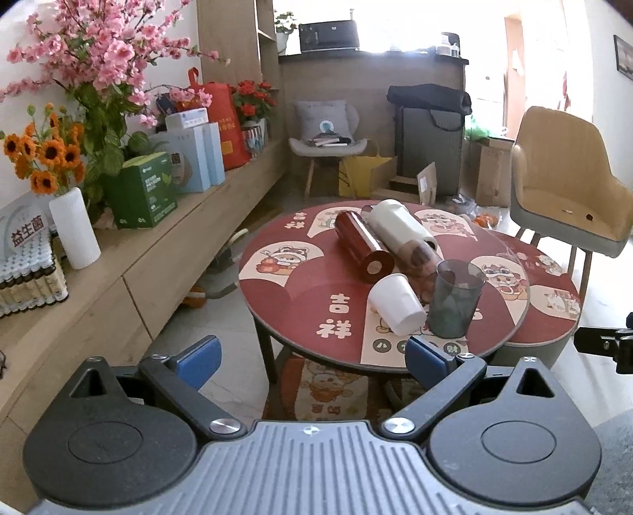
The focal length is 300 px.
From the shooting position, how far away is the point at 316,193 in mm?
2031

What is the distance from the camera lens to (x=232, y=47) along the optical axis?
133.3 centimetres

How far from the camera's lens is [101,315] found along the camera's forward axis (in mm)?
522

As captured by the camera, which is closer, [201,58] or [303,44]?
[201,58]

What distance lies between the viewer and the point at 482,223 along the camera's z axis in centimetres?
153.6

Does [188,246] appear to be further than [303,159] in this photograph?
No

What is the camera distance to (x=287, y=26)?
164.2cm

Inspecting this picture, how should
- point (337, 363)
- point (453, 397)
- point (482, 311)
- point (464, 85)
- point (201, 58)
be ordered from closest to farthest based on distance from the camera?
1. point (453, 397)
2. point (337, 363)
3. point (482, 311)
4. point (201, 58)
5. point (464, 85)

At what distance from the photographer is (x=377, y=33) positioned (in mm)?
1568

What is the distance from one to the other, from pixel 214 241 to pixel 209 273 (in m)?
0.223

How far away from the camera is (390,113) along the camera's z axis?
1837 mm

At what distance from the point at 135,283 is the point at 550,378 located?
0.772 meters

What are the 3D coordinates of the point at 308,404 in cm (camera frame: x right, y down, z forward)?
(-0.8, 37.2, 75.0)

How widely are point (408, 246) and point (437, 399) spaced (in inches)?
16.57

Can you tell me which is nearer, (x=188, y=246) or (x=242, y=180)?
(x=188, y=246)

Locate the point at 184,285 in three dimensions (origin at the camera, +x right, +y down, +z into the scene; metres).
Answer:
(-0.405, 0.052, 0.882)

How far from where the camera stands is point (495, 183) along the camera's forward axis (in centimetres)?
177.3

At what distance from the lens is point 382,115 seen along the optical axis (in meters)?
1.856

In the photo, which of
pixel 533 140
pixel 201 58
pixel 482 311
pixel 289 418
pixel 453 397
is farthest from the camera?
pixel 201 58

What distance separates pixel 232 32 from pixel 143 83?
1.256m

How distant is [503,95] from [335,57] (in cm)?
292.2

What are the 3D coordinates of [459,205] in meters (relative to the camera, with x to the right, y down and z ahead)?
(0.952, -0.403, 1.700)

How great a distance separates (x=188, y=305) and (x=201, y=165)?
560 mm
